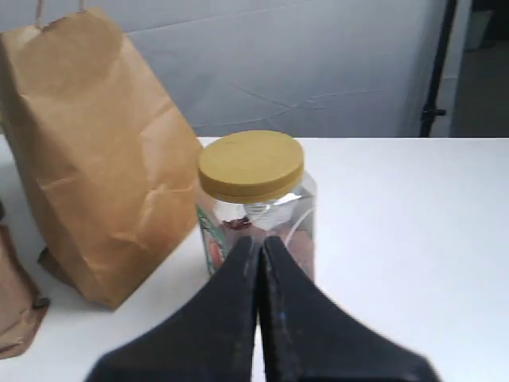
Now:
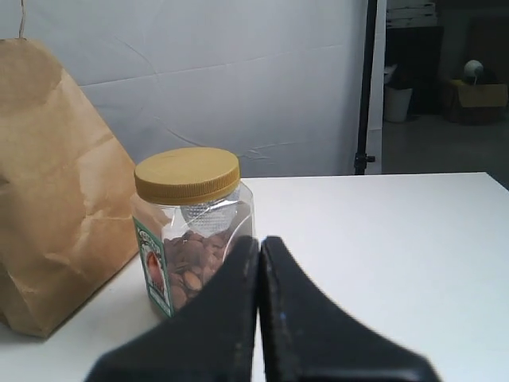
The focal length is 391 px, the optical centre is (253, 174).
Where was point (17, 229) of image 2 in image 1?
[87, 211]
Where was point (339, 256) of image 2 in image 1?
[403, 239]
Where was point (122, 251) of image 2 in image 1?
[184, 222]
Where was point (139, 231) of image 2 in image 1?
[201, 217]
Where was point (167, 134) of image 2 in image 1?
[222, 82]
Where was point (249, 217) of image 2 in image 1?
[312, 210]
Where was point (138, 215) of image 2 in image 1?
[200, 203]
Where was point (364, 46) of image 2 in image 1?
out of view
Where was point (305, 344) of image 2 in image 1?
on the gripper
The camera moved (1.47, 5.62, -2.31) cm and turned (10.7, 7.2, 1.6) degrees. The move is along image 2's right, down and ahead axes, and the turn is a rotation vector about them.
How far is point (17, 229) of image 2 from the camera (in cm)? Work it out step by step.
In image 1: (87, 211)
Lens distortion: small
With the camera's turn undone = (87, 211) rotated by (-10.7, -7.2, -1.6) degrees = (20, 298)
Disparity in y = 298 − 229 = 69 px
Pixels from centre = 298 − 174 = 124 px
Depth = (focal length × move down − pixels from centre × move ahead) ÷ disparity = (391 × 5.62 − 124 × (-2.31)) ÷ 69 = (2197.42 − (-286.44)) ÷ 69 = 2483.86 ÷ 69 = 36.0 cm
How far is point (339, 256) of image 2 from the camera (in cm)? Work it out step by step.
In image 1: (403, 239)
Lens distortion: small
With the camera's turn undone = (403, 239) rotated by (-10.7, -7.2, -1.6) degrees = (357, 309)
Disparity in y = 309 − 256 = 53 px
Pixels from centre = 309 − 174 = 135 px
Depth = (focal length × move down − pixels from centre × move ahead) ÷ disparity = (391 × 5.62 − 135 × (-2.31)) ÷ 53 = (2197.42 − (-311.85)) ÷ 53 = 2509.27 ÷ 53 = 47.3 cm
